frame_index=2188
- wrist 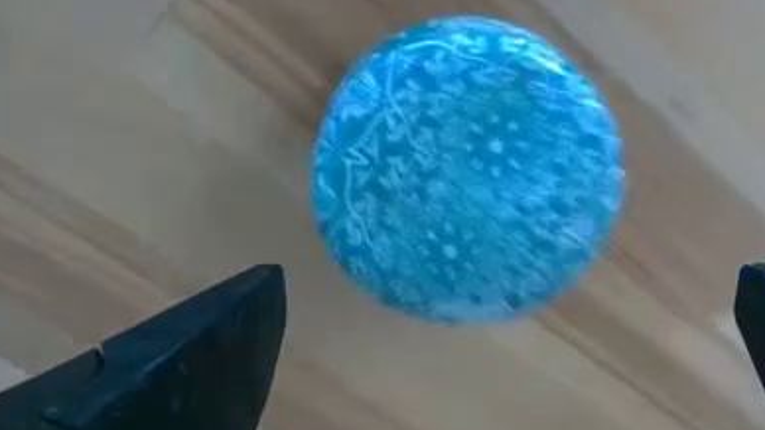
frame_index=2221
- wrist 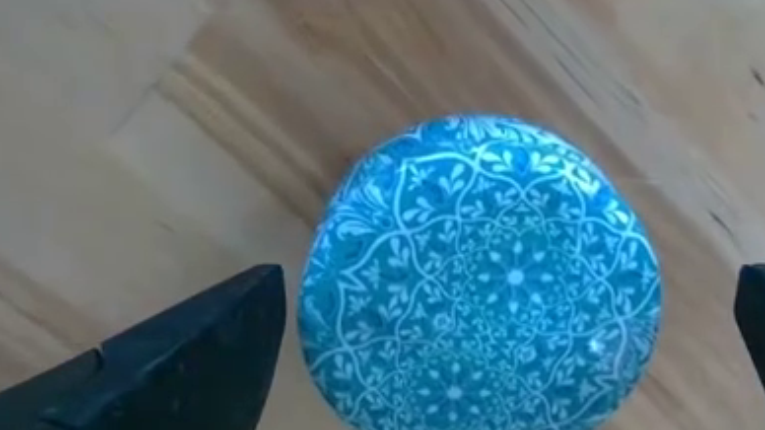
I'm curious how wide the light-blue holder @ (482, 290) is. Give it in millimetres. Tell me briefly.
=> The light-blue holder @ (482, 290): about 61 mm.
